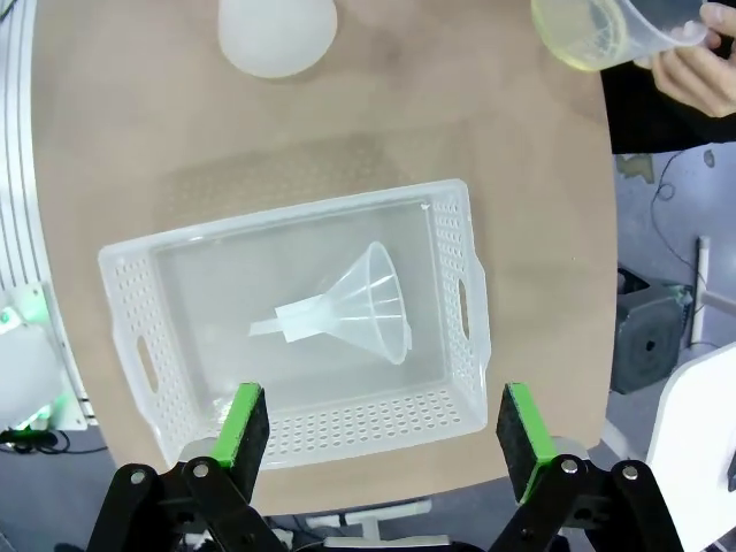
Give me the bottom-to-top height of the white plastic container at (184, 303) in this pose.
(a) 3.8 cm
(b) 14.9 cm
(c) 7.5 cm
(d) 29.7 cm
(c) 7.5 cm
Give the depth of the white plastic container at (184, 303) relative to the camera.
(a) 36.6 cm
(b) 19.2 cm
(a) 36.6 cm
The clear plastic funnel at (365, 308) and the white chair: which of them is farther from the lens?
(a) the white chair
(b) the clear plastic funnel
(a) the white chair
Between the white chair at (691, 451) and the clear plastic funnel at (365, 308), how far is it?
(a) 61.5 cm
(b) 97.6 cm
(a) 61.5 cm
